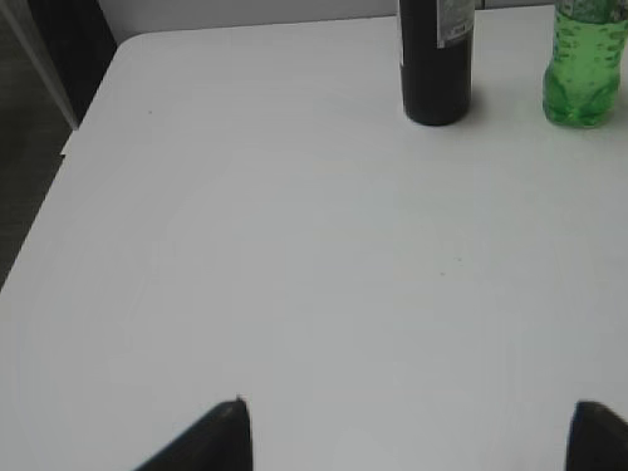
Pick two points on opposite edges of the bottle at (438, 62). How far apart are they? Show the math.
Actual span ≈ 5.6 cm
Edge pixels: (401, 62), (470, 62)
Span in the image = 470 - 401 = 69 px
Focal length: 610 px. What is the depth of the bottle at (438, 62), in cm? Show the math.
Depth = focal length · actual span / span in the image = 610 · 5.6 / 69 = 49.5 cm
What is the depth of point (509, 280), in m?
0.424
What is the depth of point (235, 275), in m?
0.444
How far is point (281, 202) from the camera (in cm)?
49.0
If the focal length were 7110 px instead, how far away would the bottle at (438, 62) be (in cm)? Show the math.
Depth = focal length · actual span / span in the image = 7110 · 5.6 / 69 = 577.0 cm
